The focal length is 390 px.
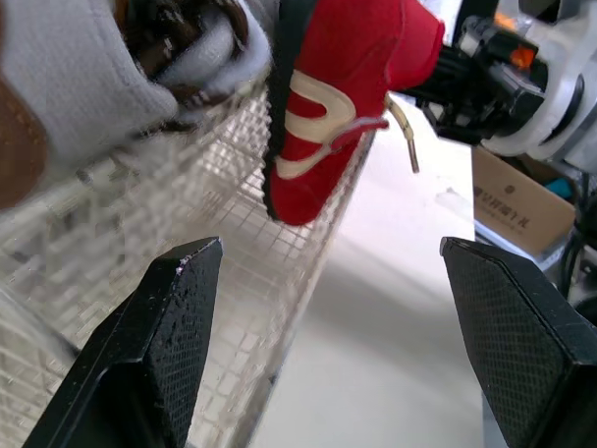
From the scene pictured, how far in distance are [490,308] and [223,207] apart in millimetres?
256

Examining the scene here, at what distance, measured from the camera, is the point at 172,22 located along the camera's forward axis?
0.258ft

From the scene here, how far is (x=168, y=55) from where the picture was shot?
78 millimetres

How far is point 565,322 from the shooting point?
0.202ft

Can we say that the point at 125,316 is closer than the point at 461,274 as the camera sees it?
Yes

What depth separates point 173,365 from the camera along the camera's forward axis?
66 millimetres

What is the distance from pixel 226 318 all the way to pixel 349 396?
8.9cm

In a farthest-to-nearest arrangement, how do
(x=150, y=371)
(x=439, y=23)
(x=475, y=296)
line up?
(x=439, y=23) > (x=475, y=296) > (x=150, y=371)

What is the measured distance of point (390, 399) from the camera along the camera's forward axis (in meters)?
0.245

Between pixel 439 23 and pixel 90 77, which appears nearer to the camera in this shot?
pixel 90 77

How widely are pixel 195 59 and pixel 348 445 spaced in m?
0.211

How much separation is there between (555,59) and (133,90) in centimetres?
21.3

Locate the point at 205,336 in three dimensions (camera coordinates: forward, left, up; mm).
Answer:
(85, 20, -25)

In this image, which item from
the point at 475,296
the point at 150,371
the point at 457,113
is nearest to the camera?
the point at 150,371

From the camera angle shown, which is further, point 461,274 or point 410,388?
point 410,388

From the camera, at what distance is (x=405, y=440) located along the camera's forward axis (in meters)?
0.228

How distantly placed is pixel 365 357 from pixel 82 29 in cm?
24.8

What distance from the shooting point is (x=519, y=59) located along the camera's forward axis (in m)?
0.185

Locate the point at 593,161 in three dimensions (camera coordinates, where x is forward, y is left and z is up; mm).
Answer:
(222, -172, 36)

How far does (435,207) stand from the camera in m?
0.463

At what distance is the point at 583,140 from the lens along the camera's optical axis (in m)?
0.214

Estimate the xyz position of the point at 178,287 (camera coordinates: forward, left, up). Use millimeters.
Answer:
(70, 22, -11)
